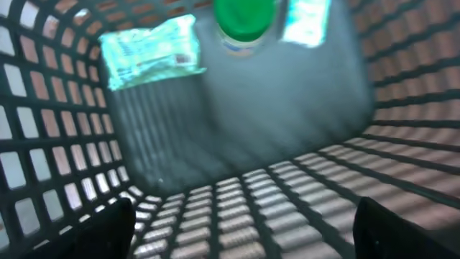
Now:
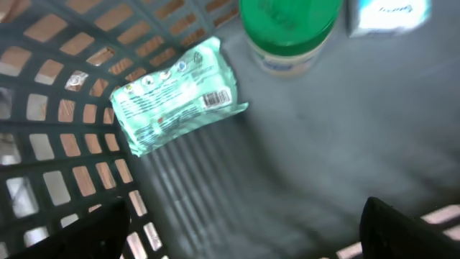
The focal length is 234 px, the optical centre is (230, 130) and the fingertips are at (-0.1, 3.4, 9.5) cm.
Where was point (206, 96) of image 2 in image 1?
[177, 55]
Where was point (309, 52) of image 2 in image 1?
[251, 42]
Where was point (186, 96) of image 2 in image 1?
[162, 52]
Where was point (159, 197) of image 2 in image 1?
[123, 125]
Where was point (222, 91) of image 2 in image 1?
[189, 54]
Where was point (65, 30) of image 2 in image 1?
out of view
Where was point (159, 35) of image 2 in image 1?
[153, 2]
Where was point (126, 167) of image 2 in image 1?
[103, 96]
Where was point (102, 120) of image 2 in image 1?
[89, 54]
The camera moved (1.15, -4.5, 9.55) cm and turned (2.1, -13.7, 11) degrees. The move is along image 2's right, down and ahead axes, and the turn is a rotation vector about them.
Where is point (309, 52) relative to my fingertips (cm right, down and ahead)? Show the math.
In image 1: (251, 42)
Lens distortion: small
Without the rotation = (251, 42) rotated by (-2.1, 13.7, -11) degrees = (291, 40)
Parallax in x = 291 - 309 = -18 px
Pixels from centre = 291 - 230 = 61 px
Depth = (focal length * move right - pixels from centre * move ahead) / parallax = (234 * 1.15 - 61 * 9.55) / (-18) = (269.1 - 582.55) / (-18) = -313.45 / (-18) = 17.4 cm
Right of the camera = (x - centre x) * depth / focal length = (309 - 230) * 17.4 / 234 = 5.9 cm
Down from the camera = (y - centre y) * depth / focal length = (52 - 130) * 17.4 / 234 = -5.8 cm
From the fingertips = (right, down, depth) - fingertips = (5.9, -5.8, 17.4) - (-0.1, 3.4, 9.5) = (6.0, -9.2, 7.9) cm
Between the fingers? no
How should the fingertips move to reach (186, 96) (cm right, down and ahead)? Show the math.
In image 1: (162, 52)
Lens distortion: small
Without the rotation = (162, 52) rotated by (-2.1, 13.7, -11) degrees = (208, 73)
Parallax in y = 73 - 96 = -23 px
Pixels from centre = 73 - 130 = -57 px
Depth = (focal length * move down - pixels from centre * move ahead) / parallax = (234 * (-4.5) - (-57) * 9.55) / (-23) = (-1053 - (-544.35)) / (-23) = -508.65 / (-23) = 22.1 cm
Right of the camera = (x - centre x) * depth / focal length = (186 - 230) * 22.1 / 234 = -4.2 cm
Down from the camera = (y - centre y) * depth / focal length = (96 - 130) * 22.1 / 234 = -3.2 cm
From the fingertips = (right, down, depth) - fingertips = (-4.2, -3.2, 22.1) - (-0.1, 3.4, 9.5) = (-4.1, -6.6, 12.6) cm
Between the fingers? no
